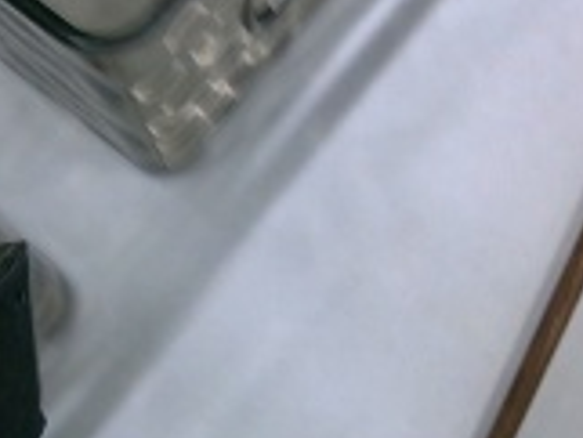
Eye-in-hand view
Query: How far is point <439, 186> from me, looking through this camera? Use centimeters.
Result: 20.3 centimetres
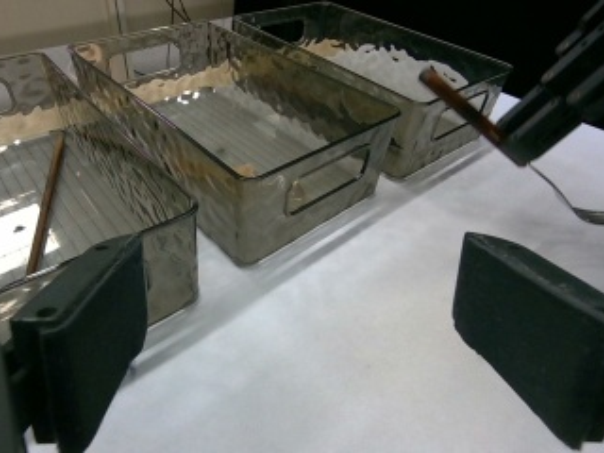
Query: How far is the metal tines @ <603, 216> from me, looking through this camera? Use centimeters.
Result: 37.5 centimetres
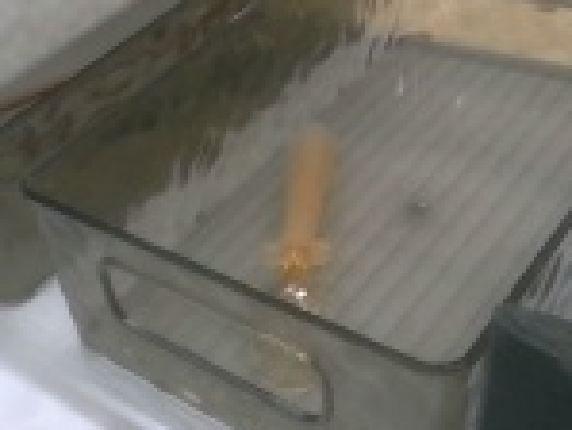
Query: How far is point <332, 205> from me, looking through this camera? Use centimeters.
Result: 36.3 centimetres
